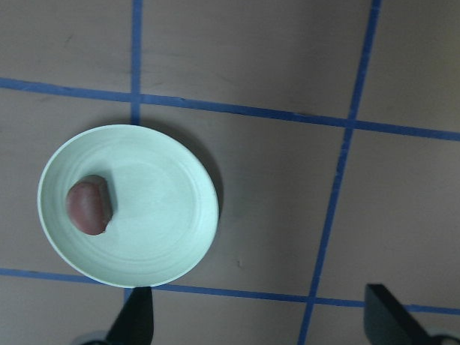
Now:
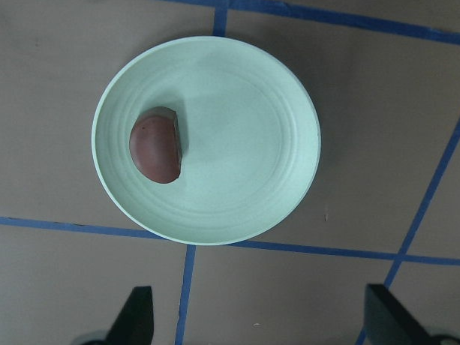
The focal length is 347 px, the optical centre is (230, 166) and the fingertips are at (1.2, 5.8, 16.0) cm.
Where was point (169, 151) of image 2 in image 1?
[96, 209]
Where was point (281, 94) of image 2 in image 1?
[185, 164]
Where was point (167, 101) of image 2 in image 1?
[99, 170]
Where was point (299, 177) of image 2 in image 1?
[207, 228]
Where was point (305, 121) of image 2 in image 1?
[205, 184]
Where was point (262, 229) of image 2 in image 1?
[181, 273]
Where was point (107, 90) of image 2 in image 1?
[48, 163]
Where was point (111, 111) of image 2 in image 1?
[54, 178]
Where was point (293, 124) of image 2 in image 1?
[198, 187]
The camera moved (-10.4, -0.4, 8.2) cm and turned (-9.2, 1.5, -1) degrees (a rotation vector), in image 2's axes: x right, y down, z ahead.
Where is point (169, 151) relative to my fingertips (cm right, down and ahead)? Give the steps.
In image 1: (96, 209)
Lens distortion: small
With the camera's turn undone = (96, 209) rotated by (9.2, -1.5, 1) degrees = (86, 151)
Parallax in x = 86 - 169 = -83 px
Pixels from centre = 86 - 230 = -144 px
Depth = (focal length · move right - pixels from centre · move ahead) / parallax = (347 · (-10.4) - (-144) · 8.2) / (-83) = (-3608.8 - (-1180.8)) / (-83) = -2428 / (-83) = 29.3 cm
Right of the camera = (x - centre x) · depth / focal length = (169 - 230) · 29.3 / 347 = -5.2 cm
Down from the camera = (y - centre y) · depth / focal length = (151 - 166) · 29.3 / 347 = -1.3 cm
From the fingertips = (right, down, depth) - fingertips = (-5.2, -1.3, 29.3) - (1.2, 5.8, 16.0) = (-6.4, -7.1, 13.3) cm
Would closing now pinch that exact spot? no
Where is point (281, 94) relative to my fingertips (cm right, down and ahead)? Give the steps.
In image 1: (185, 164)
Lens distortion: small
With the camera's turn undone = (185, 164) rotated by (9.2, -1.5, 1) degrees = (176, 107)
Parallax in x = 176 - 281 = -105 px
Pixels from centre = 176 - 230 = -54 px
Depth = (focal length · move right - pixels from centre · move ahead) / parallax = (347 · (-10.4) - (-54) · 8.2) / (-105) = (-3608.8 - (-442.8)) / (-105) = -3166 / (-105) = 30.2 cm
Right of the camera = (x - centre x) · depth / focal length = (281 - 230) · 30.2 / 347 = 4.4 cm
Down from the camera = (y - centre y) · depth / focal length = (94 - 166) · 30.2 / 347 = -6.3 cm
From the fingertips = (right, down, depth) - fingertips = (4.4, -6.3, 30.2) - (1.2, 5.8, 16.0) = (3.2, -12.1, 14.2) cm
Would closing now pinch that exact spot? no
